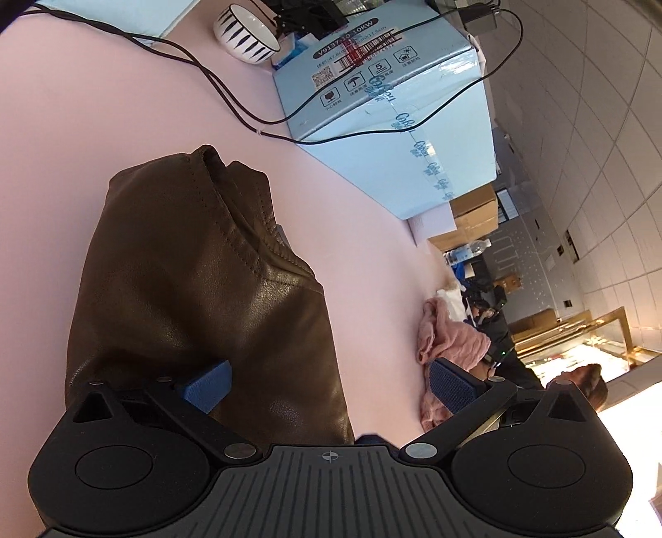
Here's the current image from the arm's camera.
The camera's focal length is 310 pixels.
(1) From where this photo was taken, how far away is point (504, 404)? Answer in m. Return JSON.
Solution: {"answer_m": 0.08}
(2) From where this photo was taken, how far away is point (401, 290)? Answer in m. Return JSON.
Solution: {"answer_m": 0.55}
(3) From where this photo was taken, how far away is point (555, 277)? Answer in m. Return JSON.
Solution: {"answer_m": 4.38}
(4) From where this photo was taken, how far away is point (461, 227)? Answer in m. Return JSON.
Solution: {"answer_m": 1.00}
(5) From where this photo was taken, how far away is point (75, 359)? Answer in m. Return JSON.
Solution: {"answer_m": 0.09}
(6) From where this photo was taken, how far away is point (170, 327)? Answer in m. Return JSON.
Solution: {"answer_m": 0.11}
